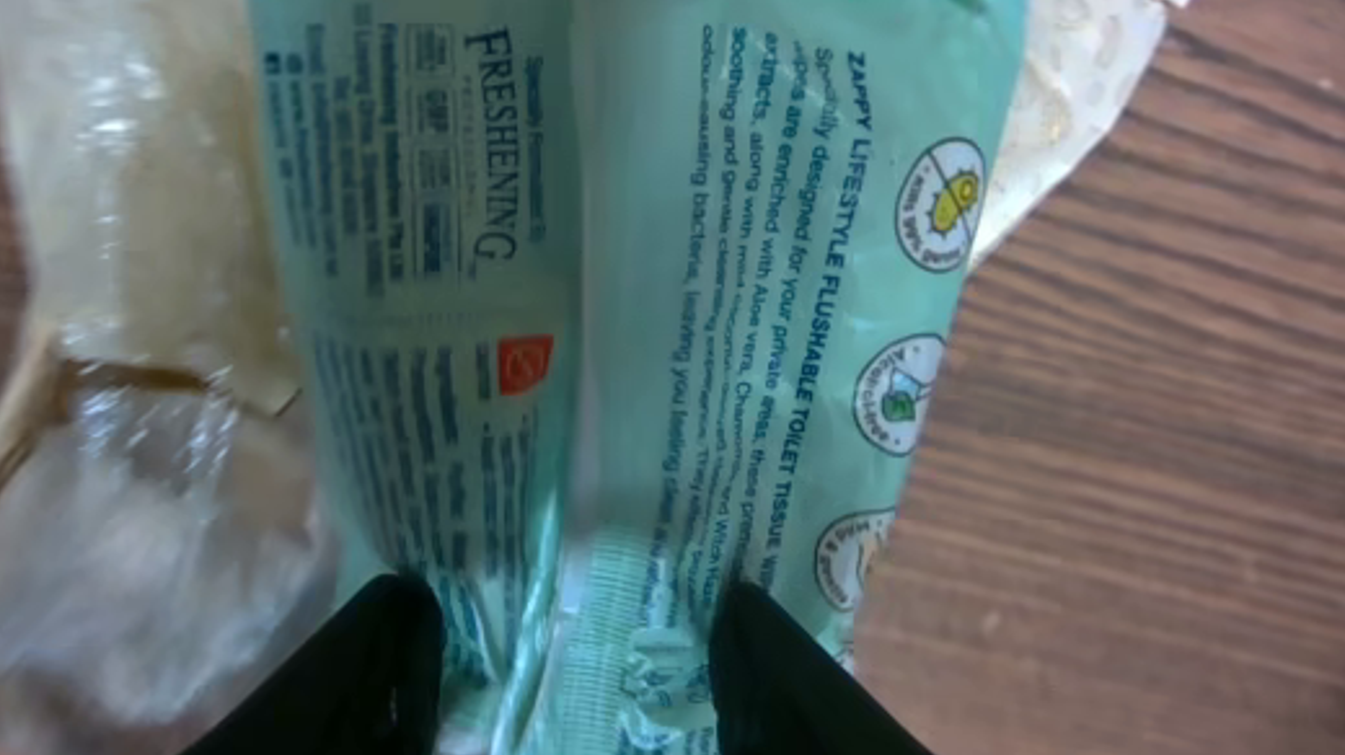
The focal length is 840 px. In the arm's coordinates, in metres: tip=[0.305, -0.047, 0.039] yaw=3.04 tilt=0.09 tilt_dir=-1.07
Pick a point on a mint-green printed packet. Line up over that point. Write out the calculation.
Mint-green printed packet: at (797, 50)
Spot straight below the gripper: (575, 421)
Offset right in the picture ≈ 0.023 m
Offset up in the picture ≈ 0.061 m
Picture right, in the arm's axes = (cos(yaw), sin(yaw)) = (cos(3.04), sin(3.04)) = (-0.995, 0.101)
Picture up, in the arm's axes = (-sin(yaw), cos(yaw)) = (-0.101, -0.995)
Move = offset right × picture right + offset up × picture up = 0.023 × (-0.995, 0.101) + 0.061 × (-0.101, -0.995) = (-0.029, -0.058) m
Target = tip + move = (0.305, -0.047) + (-0.029, -0.058) = (0.276, -0.105) m
Length of the move = √((-0.029)² + (-0.058)²) = 0.065 m
Lined up before moving (within 0.02 m)? 0.065 ≥ 0.02, so no
